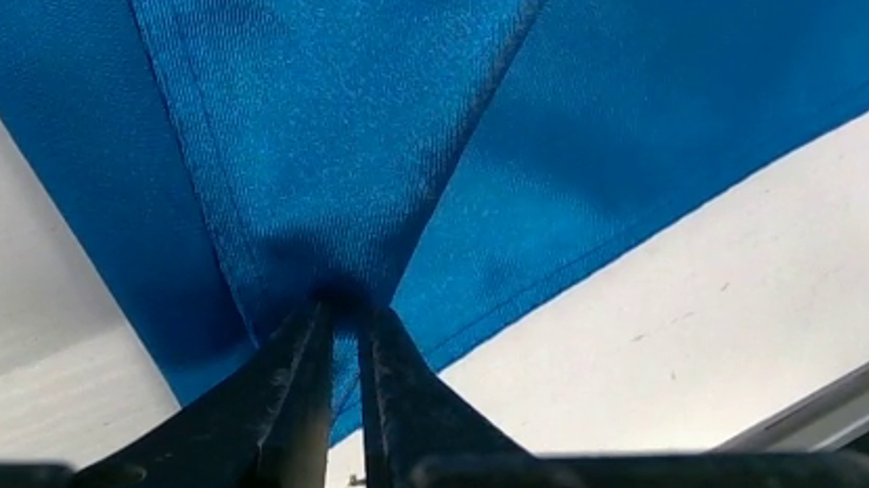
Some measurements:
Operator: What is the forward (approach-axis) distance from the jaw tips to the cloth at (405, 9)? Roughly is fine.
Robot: 4 centimetres
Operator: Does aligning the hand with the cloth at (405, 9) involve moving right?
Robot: Yes
